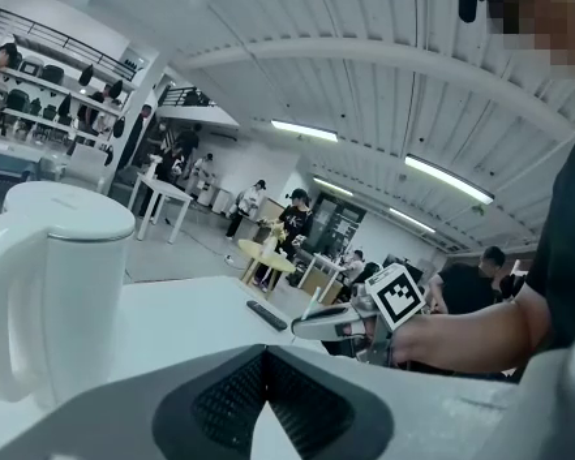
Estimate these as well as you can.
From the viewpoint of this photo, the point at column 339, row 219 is 470 cm away.
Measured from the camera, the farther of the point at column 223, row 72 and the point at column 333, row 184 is the point at column 333, row 184.
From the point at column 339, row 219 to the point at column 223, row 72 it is 382 cm.
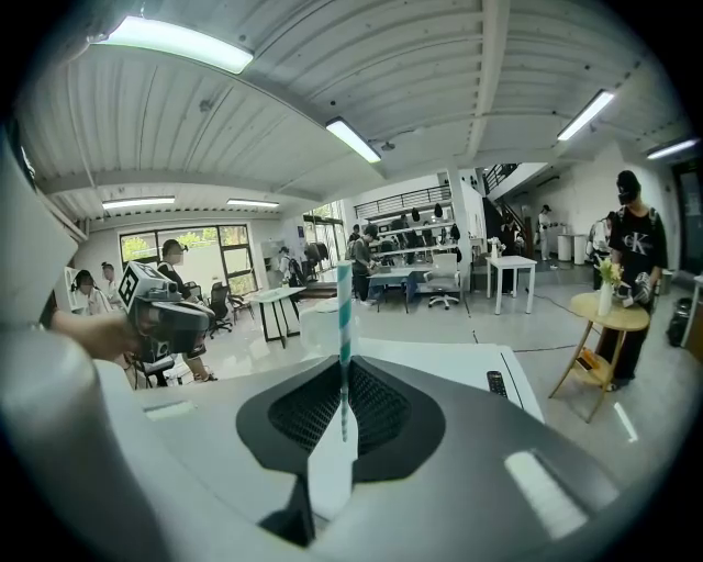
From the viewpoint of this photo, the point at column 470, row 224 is 488 cm away.
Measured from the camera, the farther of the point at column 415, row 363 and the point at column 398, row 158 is the point at column 398, row 158.
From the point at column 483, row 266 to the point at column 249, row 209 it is 633 cm.
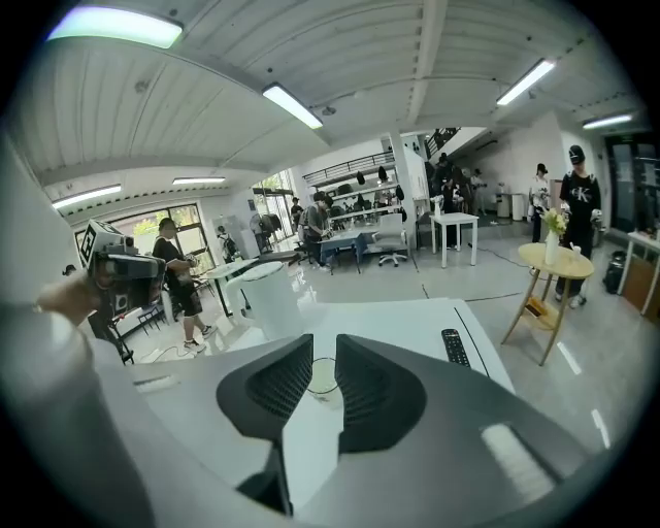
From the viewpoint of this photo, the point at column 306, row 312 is 61 cm away.
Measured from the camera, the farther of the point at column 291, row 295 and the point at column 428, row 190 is the point at column 428, row 190.
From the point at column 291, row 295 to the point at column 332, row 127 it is 361 cm.
